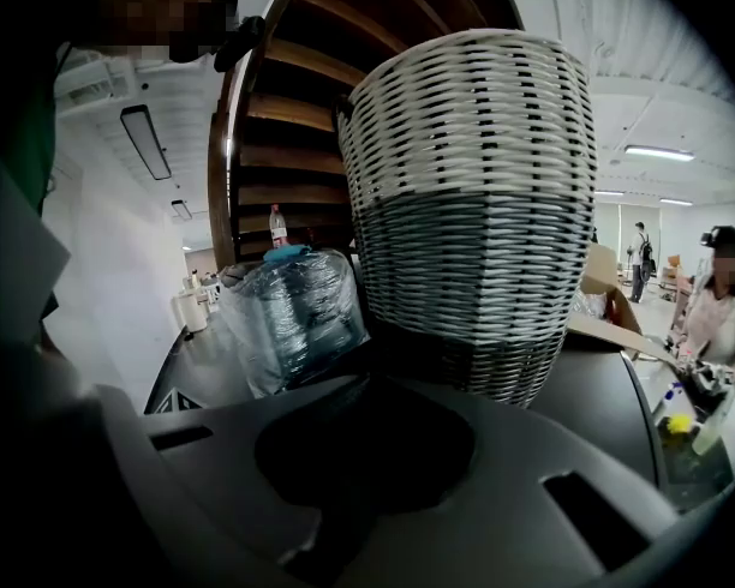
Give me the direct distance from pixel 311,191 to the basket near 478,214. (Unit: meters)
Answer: About 1.457 m apart.
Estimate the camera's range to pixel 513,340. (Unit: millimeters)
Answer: The camera is 149 mm from pixel 513,340.
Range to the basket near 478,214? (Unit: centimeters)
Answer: 12.6 cm or so.
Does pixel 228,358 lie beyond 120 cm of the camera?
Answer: Yes.
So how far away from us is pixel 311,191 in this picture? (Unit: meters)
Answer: Somewhere near 1.269 m.
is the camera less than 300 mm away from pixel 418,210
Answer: Yes.
